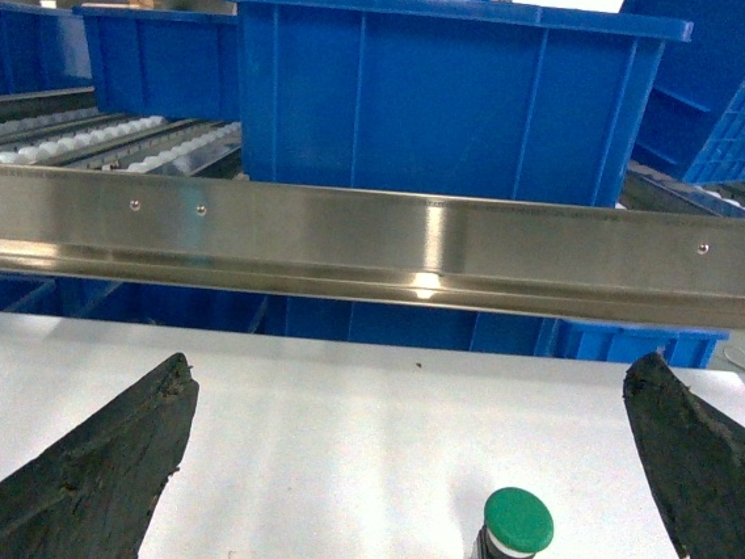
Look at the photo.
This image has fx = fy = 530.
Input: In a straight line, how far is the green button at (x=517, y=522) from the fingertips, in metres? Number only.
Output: 0.235
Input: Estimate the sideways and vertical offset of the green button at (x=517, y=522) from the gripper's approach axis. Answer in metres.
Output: 0.073 to the right and 0.200 down
